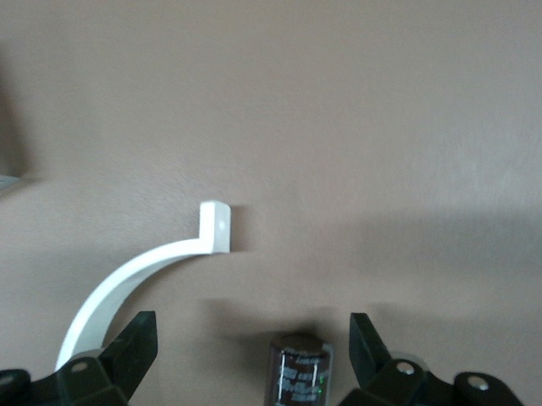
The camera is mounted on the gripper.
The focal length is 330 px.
The left-right offset of the capacitor near (x=300, y=357) with respect to the end effector is two centimetres to the right.
The gap between the jaw tips and the white curved bracket near (x=85, y=334) is about nine centimetres.
Looking through the camera, the capacitor near (x=300, y=357) is about fifteen centimetres away.
